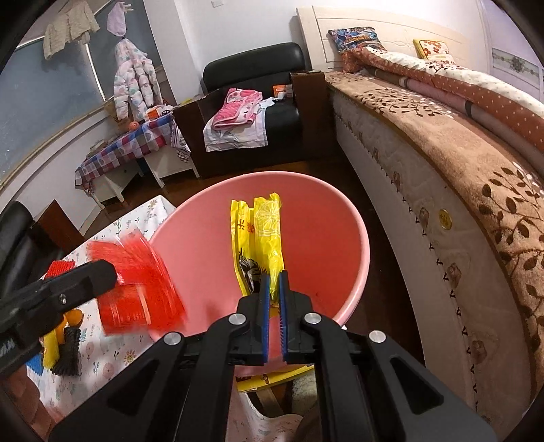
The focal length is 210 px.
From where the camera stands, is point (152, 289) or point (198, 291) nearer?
point (152, 289)

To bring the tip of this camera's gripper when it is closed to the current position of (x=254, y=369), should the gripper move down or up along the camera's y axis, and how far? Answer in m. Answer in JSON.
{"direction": "down", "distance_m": 0.050}

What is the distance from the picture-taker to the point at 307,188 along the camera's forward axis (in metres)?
0.234

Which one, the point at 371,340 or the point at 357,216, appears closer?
the point at 371,340

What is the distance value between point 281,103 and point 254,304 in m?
1.279

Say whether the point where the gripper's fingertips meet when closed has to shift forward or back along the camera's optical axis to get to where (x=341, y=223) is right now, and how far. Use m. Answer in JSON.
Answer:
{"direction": "forward", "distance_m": 0.071}

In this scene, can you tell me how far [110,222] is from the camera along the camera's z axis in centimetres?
141.4

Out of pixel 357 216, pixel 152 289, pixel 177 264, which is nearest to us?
pixel 152 289

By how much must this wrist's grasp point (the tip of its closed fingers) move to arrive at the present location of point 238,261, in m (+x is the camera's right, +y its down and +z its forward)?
(-0.025, -0.010, 0.017)

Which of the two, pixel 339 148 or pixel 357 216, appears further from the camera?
pixel 339 148

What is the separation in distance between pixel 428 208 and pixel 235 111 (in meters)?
1.057

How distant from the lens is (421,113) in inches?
15.19

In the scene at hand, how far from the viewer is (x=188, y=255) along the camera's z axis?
0.820 feet

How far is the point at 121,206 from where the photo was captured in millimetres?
1552

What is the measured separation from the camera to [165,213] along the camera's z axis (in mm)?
324

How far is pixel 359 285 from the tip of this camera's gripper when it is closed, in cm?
5.7

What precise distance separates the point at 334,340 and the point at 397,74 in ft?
3.515

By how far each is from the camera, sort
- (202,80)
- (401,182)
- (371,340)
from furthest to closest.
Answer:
(202,80)
(401,182)
(371,340)

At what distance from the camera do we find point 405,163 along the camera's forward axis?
1.396 ft

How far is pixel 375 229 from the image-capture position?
30.06 inches

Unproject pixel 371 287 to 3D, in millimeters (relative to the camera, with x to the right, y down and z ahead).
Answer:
(318, 204, 605)

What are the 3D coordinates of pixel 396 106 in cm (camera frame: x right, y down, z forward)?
(35.5, -33.9, 45.5)

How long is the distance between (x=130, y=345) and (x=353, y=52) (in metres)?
1.624

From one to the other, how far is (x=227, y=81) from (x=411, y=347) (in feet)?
6.084

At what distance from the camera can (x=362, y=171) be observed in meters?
0.805

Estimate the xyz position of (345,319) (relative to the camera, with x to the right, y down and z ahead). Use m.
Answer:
(0.044, 0.058, 0.113)

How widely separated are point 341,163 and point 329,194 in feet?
3.439
